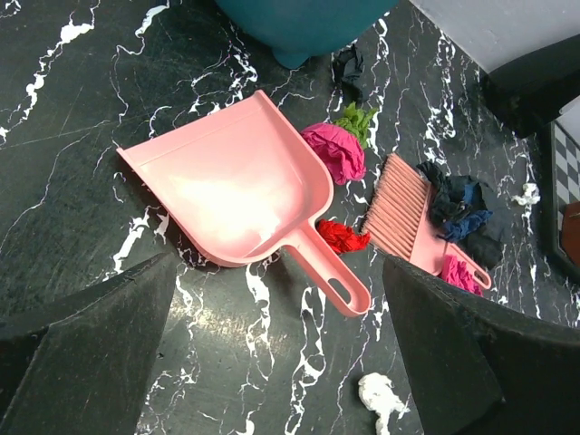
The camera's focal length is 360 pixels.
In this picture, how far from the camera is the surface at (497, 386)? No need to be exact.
The camera is 71 mm from the surface at (497, 386).
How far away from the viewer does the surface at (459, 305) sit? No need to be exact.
The depth is 90 mm.
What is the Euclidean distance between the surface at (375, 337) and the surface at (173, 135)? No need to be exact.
Around 249 mm, point to point.
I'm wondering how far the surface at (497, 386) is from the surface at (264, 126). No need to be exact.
I'd say 290 mm.
